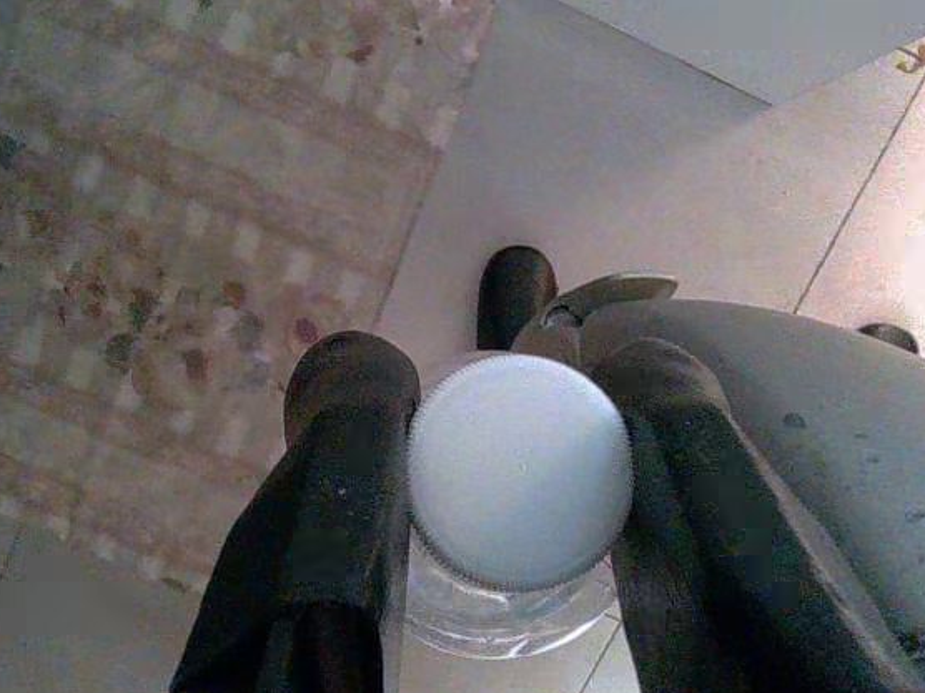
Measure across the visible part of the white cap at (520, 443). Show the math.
Real span: about 2.7 cm
Edge pixels: (520, 356), (520, 589)
Apparent span = 589 - 356 = 233 px
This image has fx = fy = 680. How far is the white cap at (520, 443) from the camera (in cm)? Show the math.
Distance from the camera = focal length * real span / apparent span = 680 * 2.7 / 233 = 7.9 cm
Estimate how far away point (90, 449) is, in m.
0.65
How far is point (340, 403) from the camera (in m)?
0.08
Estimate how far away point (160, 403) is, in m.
0.64
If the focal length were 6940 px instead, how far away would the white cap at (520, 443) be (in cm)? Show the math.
Distance from the camera = focal length * real span / apparent span = 6940 * 2.7 / 233 = 80.4 cm
